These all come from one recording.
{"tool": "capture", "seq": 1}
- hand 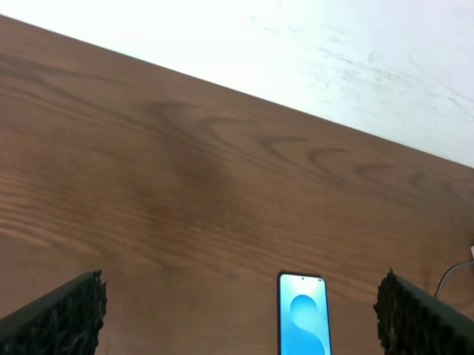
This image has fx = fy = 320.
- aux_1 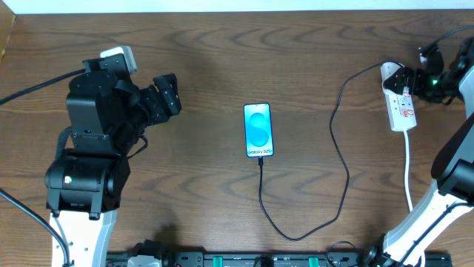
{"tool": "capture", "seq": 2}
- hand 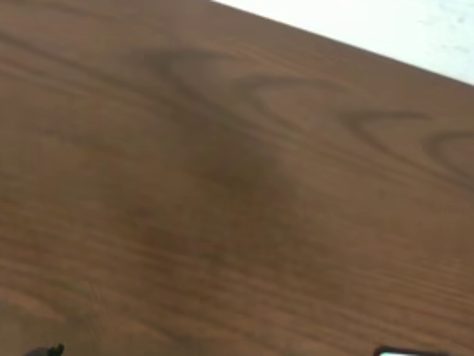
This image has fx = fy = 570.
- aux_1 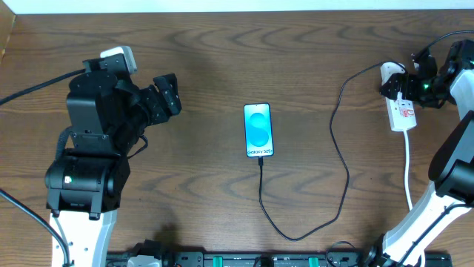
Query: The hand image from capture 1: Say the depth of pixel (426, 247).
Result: 58.0 cm
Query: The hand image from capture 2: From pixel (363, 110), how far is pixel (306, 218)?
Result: 14.8 cm
